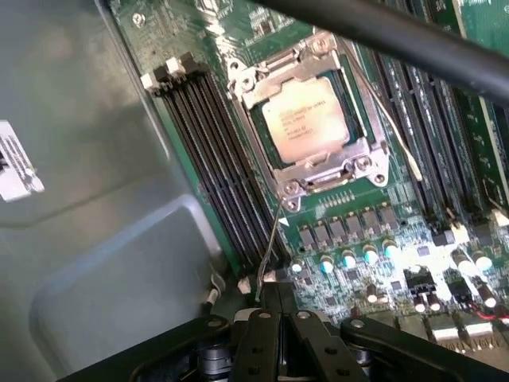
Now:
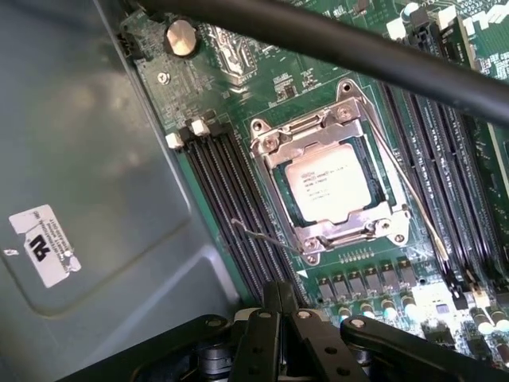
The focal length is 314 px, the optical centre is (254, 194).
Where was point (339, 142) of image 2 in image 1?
[317, 77]
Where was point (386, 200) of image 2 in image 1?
[364, 136]
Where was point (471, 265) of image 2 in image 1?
[451, 202]
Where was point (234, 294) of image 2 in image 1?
[215, 247]
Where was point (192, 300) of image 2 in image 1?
[169, 244]
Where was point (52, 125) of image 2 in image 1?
[12, 45]
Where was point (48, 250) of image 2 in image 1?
[7, 165]
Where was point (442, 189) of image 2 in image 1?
[422, 124]
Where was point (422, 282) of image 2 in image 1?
[403, 224]
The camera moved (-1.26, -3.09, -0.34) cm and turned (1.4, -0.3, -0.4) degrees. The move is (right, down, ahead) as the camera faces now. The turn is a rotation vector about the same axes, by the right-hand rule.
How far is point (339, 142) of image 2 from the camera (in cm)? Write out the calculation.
Match in image 1: (317, 77)
Lens distortion: small
Without the rotation = (317, 77) rotated by (-1.4, 0.3, 0.4) degrees = (319, 86)
Disparity in y = 86 - 142 = -56 px
Pixels from centre = 86 - 194 = -108 px
Depth = (focal length × move down - pixels from centre × move ahead) / disparity = (314 × (-3.09) - (-108) × (-0.34)) / (-56) = (-970.26 - 36.72) / (-56) = -1006.98 / (-56) = 18.0 cm
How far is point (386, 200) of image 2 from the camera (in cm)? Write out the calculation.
Match in image 1: (364, 136)
Lens distortion: small
Without the rotation = (364, 136) rotated by (-1.4, 0.3, 0.4) degrees = (366, 145)
Disparity in y = 145 - 200 = -55 px
Pixels from centre = 145 - 194 = -49 px
Depth = (focal length × move down - pixels from centre × move ahead) / disparity = (314 × (-3.09) - (-49) × (-0.34)) / (-55) = (-970.26 - 16.66) / (-55) = -986.92 / (-55) = 17.9 cm
